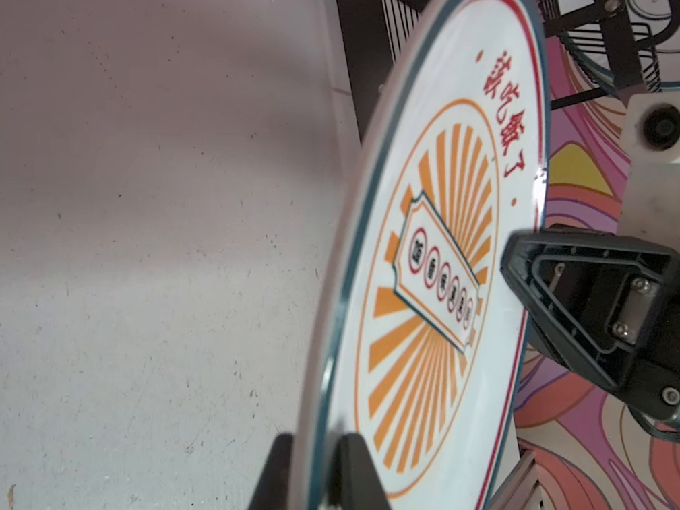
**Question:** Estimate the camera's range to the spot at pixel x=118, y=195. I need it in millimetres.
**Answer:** 261 millimetres

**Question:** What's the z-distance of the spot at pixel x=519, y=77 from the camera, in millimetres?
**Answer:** 160 millimetres

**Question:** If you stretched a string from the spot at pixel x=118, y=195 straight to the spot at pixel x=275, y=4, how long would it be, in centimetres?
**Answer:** 23.8 centimetres

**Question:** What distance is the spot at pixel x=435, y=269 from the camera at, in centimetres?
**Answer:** 14.3 centimetres

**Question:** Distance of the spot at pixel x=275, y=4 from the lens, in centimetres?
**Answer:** 39.5 centimetres

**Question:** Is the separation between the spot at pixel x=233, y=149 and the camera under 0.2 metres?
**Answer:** no

